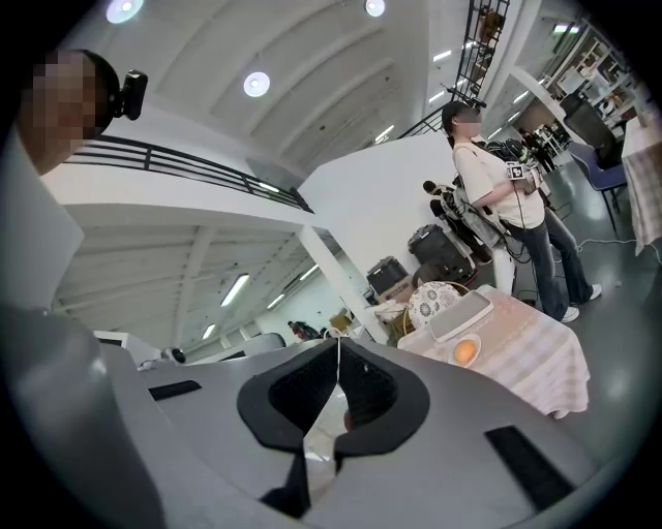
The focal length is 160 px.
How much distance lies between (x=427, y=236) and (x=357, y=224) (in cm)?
133.9

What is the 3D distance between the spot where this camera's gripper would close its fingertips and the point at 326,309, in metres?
5.166

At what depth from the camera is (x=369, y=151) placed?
8.976 feet

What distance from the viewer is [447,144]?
2.164 m

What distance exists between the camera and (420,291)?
42.23 inches

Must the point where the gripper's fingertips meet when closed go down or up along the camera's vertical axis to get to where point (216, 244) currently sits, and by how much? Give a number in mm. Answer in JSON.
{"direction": "up", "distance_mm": 321}

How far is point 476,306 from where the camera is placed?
573 millimetres

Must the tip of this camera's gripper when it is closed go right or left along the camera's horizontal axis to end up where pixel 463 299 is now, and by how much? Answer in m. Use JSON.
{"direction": "right", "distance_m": 0.689}

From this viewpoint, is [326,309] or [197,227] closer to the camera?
[197,227]

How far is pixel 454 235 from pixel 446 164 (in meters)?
1.374

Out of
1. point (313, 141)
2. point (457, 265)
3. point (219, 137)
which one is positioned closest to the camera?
point (457, 265)

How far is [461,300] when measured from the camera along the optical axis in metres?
0.694

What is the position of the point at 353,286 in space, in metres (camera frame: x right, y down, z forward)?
(0.257, 0.339, 2.310)

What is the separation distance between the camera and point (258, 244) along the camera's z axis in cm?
249.7

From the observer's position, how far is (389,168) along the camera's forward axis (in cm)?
262.4

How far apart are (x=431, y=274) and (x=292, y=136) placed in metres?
5.168

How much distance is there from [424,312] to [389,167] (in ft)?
8.986

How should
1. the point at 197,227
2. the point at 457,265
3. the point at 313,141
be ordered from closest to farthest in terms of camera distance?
1. the point at 197,227
2. the point at 457,265
3. the point at 313,141

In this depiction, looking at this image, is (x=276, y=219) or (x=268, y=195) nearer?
(x=276, y=219)

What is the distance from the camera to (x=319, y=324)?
5174 mm

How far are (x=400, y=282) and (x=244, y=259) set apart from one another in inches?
102.79

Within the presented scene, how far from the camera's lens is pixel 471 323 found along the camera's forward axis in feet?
1.696

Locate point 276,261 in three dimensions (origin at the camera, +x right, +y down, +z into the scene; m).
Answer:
(-1.344, -0.049, 3.408)

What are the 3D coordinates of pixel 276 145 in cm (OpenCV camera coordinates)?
(-180.2, -361.7, 390.4)

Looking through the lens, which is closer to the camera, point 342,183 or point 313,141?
point 342,183

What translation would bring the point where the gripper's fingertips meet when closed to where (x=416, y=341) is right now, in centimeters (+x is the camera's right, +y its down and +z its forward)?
(43.4, 36.0, 62.3)

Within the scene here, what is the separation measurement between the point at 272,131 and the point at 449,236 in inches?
197.88
